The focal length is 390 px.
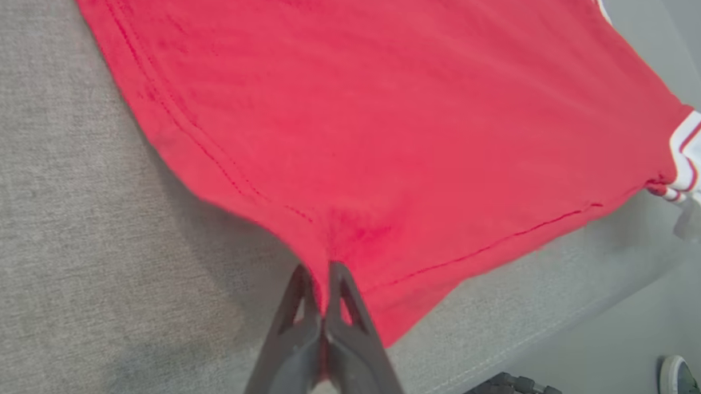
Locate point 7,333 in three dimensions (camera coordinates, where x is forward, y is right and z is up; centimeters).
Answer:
(12.3, -11.7, -4.6)

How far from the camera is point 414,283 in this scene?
166 mm

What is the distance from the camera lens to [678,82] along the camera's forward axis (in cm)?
49.7

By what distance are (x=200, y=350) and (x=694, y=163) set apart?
33.7cm

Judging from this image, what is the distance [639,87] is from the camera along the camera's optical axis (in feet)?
1.038

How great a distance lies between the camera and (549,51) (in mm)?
285

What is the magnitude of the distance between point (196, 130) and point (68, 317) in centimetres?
8.4

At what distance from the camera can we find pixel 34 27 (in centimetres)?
15.3

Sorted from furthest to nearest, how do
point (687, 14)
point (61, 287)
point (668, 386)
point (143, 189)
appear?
point (687, 14)
point (668, 386)
point (143, 189)
point (61, 287)

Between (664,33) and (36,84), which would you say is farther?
(664,33)

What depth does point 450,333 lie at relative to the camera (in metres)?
0.225

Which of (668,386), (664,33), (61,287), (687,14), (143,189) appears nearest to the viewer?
(61,287)

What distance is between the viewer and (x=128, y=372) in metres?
0.136

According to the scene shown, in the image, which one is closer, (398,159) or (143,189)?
(143,189)

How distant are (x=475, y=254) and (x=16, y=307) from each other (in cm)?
18.6

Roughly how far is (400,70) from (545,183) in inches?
4.21

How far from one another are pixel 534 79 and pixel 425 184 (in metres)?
0.130

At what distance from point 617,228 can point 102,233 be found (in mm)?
362

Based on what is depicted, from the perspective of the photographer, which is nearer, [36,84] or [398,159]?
[36,84]

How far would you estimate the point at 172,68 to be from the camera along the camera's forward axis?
16.5 cm

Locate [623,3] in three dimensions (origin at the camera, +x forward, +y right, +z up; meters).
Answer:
(0.486, 0.323, 0.230)

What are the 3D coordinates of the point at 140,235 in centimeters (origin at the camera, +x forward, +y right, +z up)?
(15.1, -8.3, -1.5)

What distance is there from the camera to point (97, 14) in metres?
0.159
